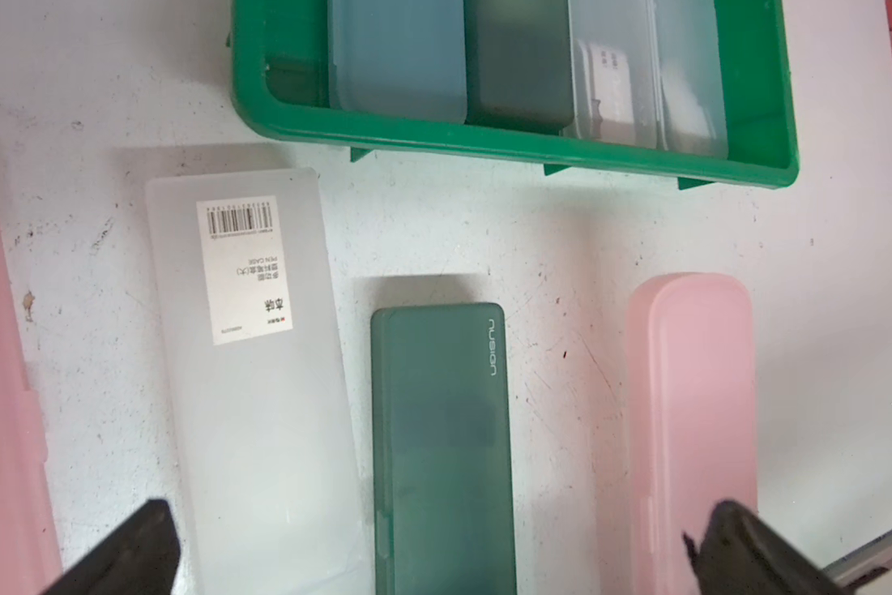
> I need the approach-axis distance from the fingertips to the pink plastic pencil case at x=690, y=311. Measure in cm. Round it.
16 cm
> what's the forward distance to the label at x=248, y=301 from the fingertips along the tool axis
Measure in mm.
126 mm
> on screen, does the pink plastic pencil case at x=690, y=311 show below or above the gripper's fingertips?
above
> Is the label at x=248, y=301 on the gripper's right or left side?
left
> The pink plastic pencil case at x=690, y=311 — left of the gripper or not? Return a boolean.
false
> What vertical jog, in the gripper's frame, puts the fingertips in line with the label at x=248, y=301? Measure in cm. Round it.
4 cm down
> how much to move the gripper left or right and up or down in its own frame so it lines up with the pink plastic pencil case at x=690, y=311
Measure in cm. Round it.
13 cm right, 7 cm down
